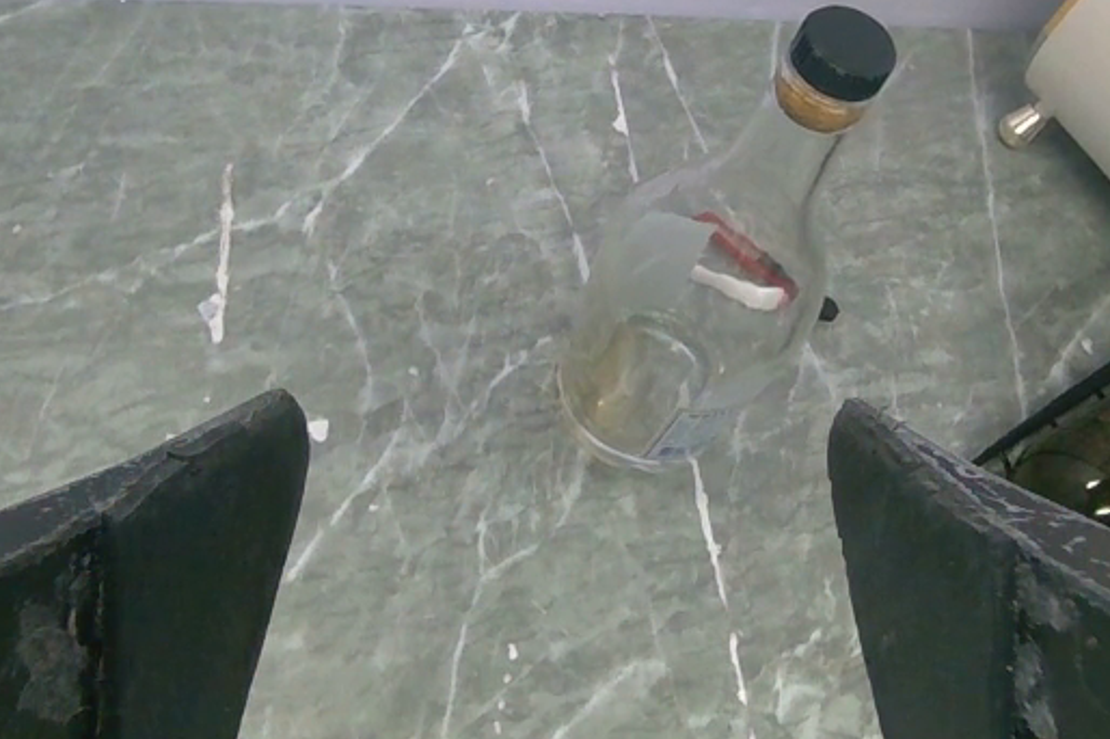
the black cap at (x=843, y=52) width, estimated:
3 centimetres
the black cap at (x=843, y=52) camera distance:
26 centimetres
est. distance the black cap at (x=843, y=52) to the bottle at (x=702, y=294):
11 centimetres
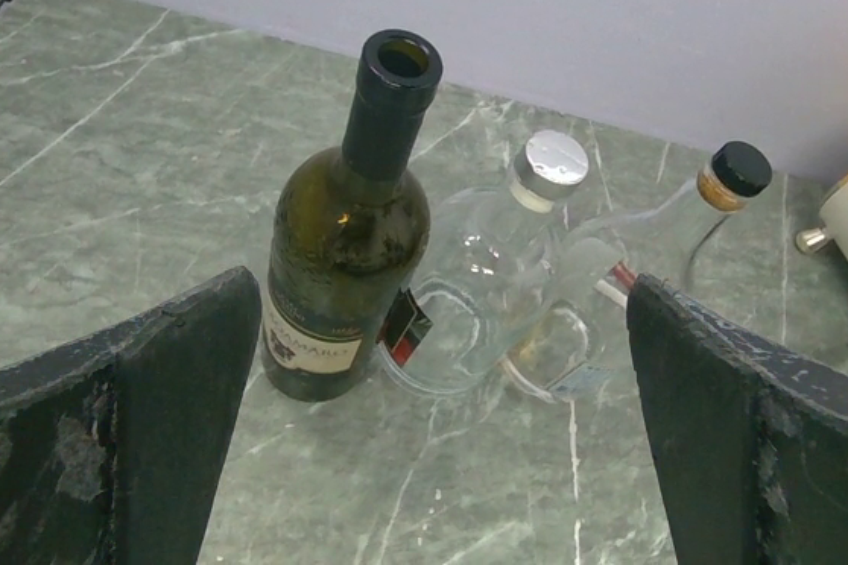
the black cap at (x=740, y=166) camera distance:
32 centimetres
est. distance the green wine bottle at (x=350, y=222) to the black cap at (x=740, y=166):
19 centimetres
